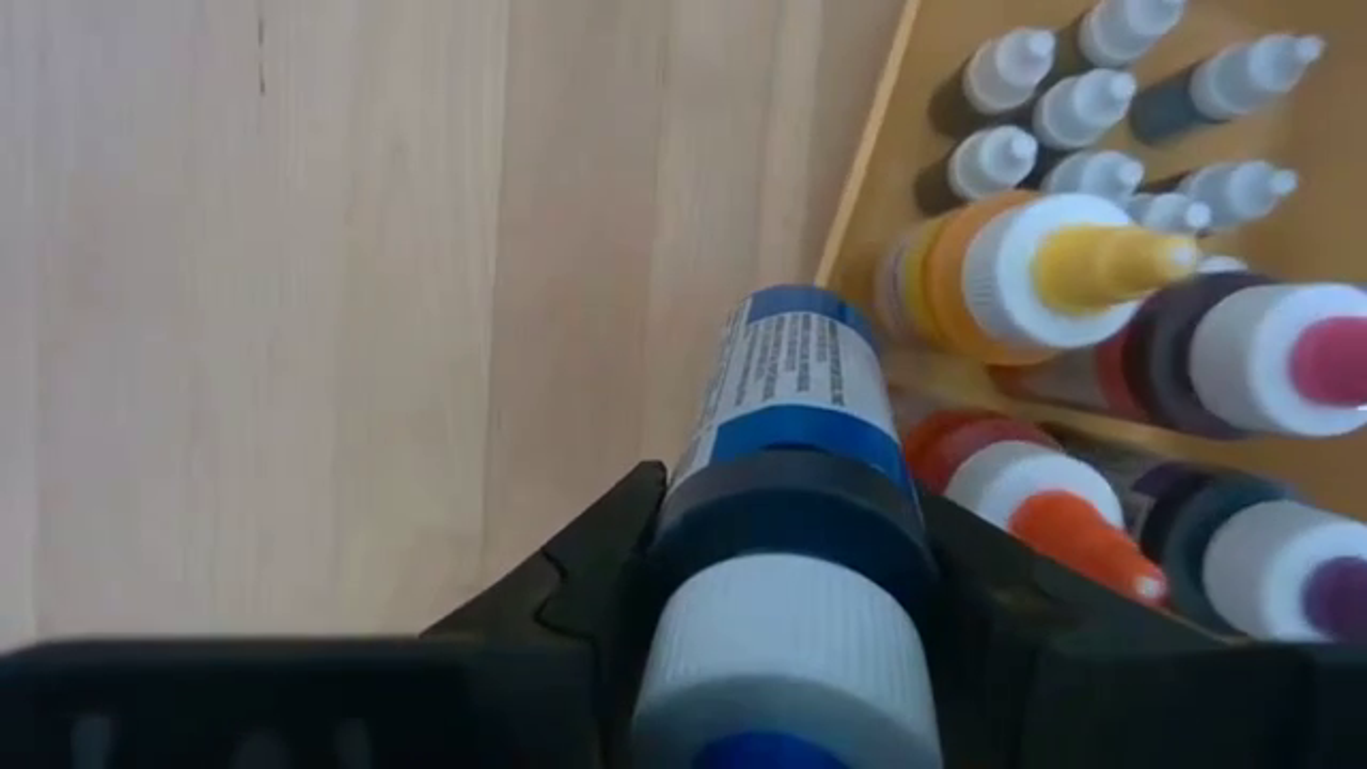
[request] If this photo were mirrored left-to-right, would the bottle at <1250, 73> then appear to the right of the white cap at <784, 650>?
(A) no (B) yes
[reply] A
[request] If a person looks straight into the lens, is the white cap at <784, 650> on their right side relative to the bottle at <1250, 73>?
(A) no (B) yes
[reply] B
